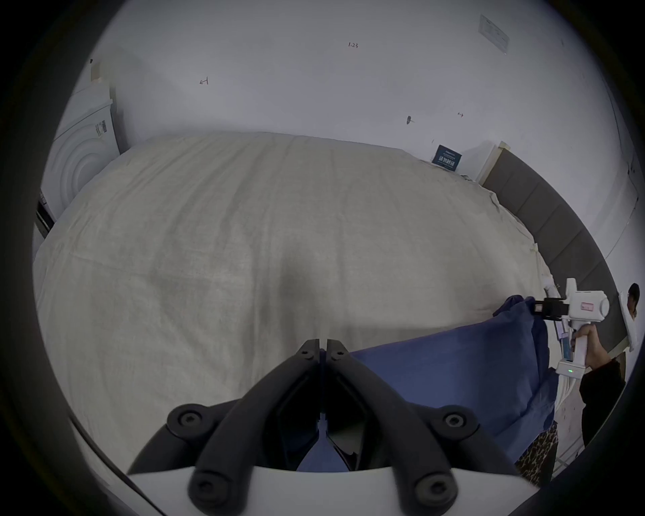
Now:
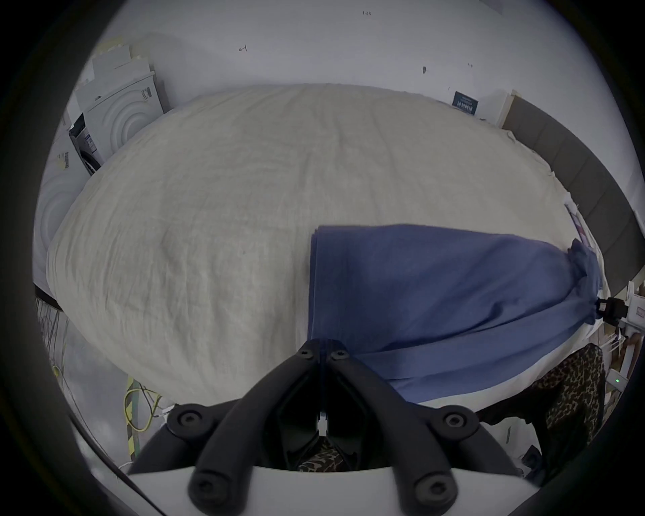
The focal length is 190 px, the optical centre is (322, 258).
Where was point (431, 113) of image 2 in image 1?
[414, 204]
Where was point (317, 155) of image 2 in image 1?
hidden
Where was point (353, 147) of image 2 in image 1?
hidden
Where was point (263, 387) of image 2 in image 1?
on the gripper
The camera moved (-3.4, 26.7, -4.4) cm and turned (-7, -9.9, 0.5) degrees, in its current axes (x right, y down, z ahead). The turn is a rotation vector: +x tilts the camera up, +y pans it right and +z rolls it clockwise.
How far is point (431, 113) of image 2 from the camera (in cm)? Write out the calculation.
Match in image 1: (414, 204)
Lens distortion: too large to triangulate
Depth ≈ 42.5 cm
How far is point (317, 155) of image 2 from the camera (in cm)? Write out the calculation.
Match in image 1: hidden, so can't triangulate
Depth ≈ 22.7 cm
